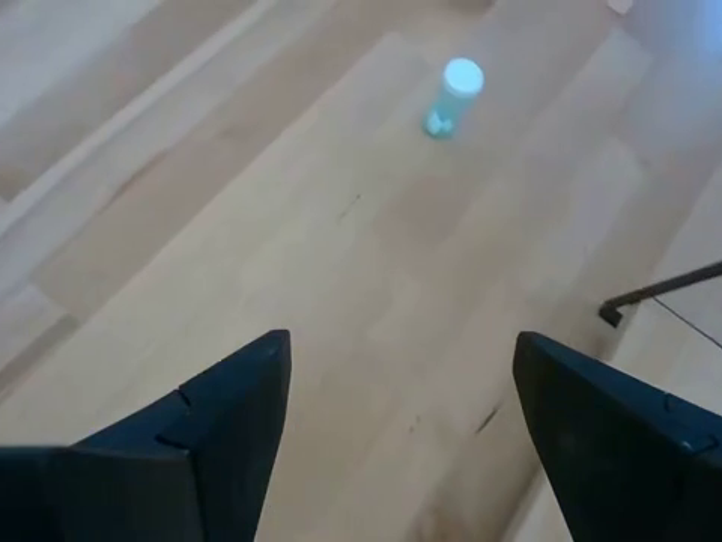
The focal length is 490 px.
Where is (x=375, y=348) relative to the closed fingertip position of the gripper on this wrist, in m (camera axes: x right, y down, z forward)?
(0.000, 0.032, 0.218)

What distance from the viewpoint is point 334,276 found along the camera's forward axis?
13.25 inches

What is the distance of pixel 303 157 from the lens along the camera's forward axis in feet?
1.173

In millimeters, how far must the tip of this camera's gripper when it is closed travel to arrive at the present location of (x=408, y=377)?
222

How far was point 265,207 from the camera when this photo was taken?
343 mm

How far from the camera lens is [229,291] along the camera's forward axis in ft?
1.059

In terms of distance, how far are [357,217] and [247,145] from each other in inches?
3.77

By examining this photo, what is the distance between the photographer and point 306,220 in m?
0.345

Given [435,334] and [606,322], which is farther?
[606,322]

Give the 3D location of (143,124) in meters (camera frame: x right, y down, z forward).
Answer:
(-0.156, -0.105, 0.346)

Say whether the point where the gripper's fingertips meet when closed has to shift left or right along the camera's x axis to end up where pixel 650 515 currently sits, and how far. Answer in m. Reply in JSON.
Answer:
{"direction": "right", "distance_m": 0.029}

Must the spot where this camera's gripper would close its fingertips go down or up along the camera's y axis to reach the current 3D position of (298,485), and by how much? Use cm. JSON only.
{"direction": "down", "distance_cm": 11.2}

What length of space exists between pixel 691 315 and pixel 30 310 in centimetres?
46.4

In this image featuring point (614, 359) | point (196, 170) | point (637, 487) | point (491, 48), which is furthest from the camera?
point (491, 48)

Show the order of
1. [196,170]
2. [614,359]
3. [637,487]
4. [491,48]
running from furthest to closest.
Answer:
1. [491,48]
2. [196,170]
3. [614,359]
4. [637,487]

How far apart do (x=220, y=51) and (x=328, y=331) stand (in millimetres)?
230

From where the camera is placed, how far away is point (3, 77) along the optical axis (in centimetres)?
34.0

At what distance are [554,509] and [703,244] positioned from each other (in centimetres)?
25.6

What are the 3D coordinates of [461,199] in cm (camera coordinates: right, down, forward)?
(7.5, -5.4, 36.8)

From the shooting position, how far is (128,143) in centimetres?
34.0

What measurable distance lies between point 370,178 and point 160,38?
192 millimetres

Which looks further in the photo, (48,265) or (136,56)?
(136,56)

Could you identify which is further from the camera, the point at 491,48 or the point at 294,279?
the point at 491,48

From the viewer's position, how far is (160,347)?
30.7 cm

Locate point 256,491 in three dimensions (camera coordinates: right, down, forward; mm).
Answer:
(-18, 38, 84)

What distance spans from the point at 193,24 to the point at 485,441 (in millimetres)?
374

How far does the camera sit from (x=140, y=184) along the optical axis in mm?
334
